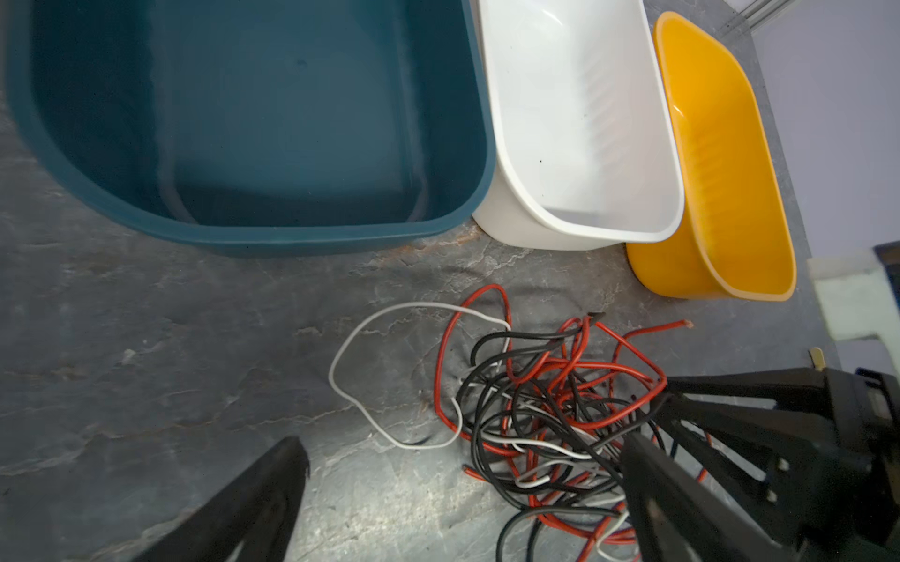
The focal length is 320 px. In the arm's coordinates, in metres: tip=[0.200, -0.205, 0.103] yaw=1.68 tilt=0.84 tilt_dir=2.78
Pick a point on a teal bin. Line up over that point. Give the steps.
Teal bin: pixel (260, 127)
Spot straight below the gripper: (376, 417)
Gap right in the image ≈ -0.073 m
Gap up in the image ≈ 0.144 m
Image right, in the arm's axes = (cos(yaw), sin(yaw)) = (cos(1.68), sin(1.68)) = (-0.109, 0.994)
Image up, in the arm's axes = (-sin(yaw), cos(yaw)) = (-0.994, -0.109)
Move = gap right × image right + gap up × image up = -0.073 × (-0.109, 0.994) + 0.144 × (-0.994, -0.109) = (-0.135, -0.088) m
New position = tip + move = (0.200, -0.205) + (-0.135, -0.088) = (0.065, -0.293) m
Distance to move = √((-0.135)² + (-0.088)²) = 0.161 m
Lined up already (within 0.02 m)? 0.161 ≥ 0.02, so no
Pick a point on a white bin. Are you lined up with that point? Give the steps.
White bin: pixel (586, 188)
Spot straight below the gripper: (376, 417)
Gap right in the image ≈ 0.172 m
Gap up in the image ≈ 0.166 m
Image right, in the arm's axes = (cos(yaw), sin(yaw)) = (cos(1.68), sin(1.68)) = (-0.109, 0.994)
Image up, in the arm's axes = (-sin(yaw), cos(yaw)) = (-0.994, -0.109)
Move = gap right × image right + gap up × image up = 0.172 × (-0.109, 0.994) + 0.166 × (-0.994, -0.109) = (-0.184, 0.153) m
New position = tip + move = (0.200, -0.205) + (-0.184, 0.153) = (0.016, -0.052) m
Distance to move = √((-0.184)² + 0.153²) = 0.239 m
Lined up (within 0.02 m)? 0.239 ≥ 0.02, so no
